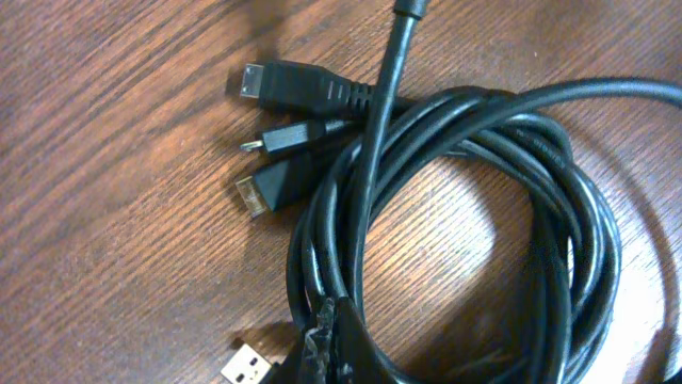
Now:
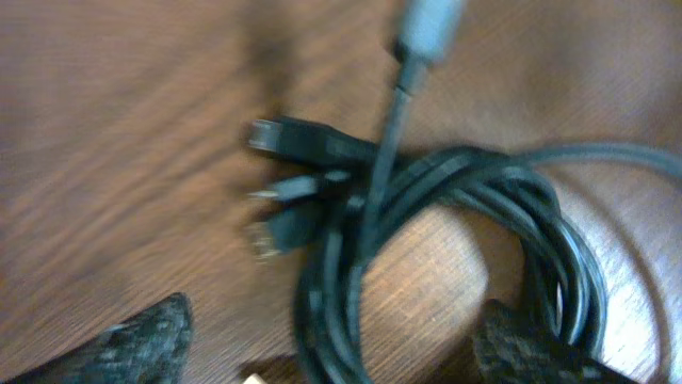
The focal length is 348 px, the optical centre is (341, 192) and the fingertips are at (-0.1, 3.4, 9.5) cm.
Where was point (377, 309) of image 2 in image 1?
[379, 271]
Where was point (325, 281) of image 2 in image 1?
[323, 236]
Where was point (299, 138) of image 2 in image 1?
[290, 82]
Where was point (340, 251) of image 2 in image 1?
[336, 206]
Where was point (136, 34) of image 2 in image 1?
out of view
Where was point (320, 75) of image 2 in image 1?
[311, 13]
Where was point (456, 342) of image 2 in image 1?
[462, 304]
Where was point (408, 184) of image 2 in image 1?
[410, 126]
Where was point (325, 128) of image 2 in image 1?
[318, 70]
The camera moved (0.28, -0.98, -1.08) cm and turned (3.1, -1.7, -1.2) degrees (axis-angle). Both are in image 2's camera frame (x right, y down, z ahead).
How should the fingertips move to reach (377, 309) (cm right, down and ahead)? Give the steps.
Match in image 1: (379, 271)
Lens distortion: small
Corrected for the turn = (379, 271) rotated by (-3.1, 1.7, 1.2) degrees = (388, 292)
Parallax in y = 292 - 309 = -17 px
Pixels from centre = 292 - 192 = 100 px
Depth = (focal length * move down - pixels from centre * move ahead) / parallax = (348 * (-0.98) - 100 * (-1.08)) / (-17) = (-341.04 - (-108)) / (-17) = -233.04 / (-17) = 13.7 cm
Right of the camera = (x - centre x) * depth / focal length = (377 - 341) * 13.7 / 348 = 1.4 cm
Down from the camera = (y - centre y) * depth / focal length = (309 - 192) * 13.7 / 348 = 4.6 cm
From the fingertips = (right, down, depth) - fingertips = (1.4, 4.6, 13.7) - (-0.1, 3.4, 9.5) = (1.5, 1.2, 4.2) cm
Between the fingers? no
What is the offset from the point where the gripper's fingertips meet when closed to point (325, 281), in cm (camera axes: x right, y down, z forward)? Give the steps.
Match in image 1: (323, 236)
Lens distortion: small
Corrected for the turn = (323, 236) rotated by (-3.1, 1.7, 1.2) degrees = (332, 255)
Parallax in y = 255 - 281 = -26 px
Pixels from centre = 255 - 192 = 63 px
Depth = (focal length * move down - pixels from centre * move ahead) / parallax = (348 * (-0.98) - 63 * (-1.08)) / (-26) = (-341.04 - (-68.04)) / (-26) = -273 / (-26) = 10.5 cm
Right of the camera = (x - centre x) * depth / focal length = (325 - 341) * 10.5 / 348 = -0.5 cm
Down from the camera = (y - centre y) * depth / focal length = (281 - 192) * 10.5 / 348 = 2.7 cm
From the fingertips = (right, down, depth) - fingertips = (-0.5, 2.7, 10.5) - (-0.1, 3.4, 9.5) = (-0.4, -0.7, 1.0) cm
Between the fingers? maybe
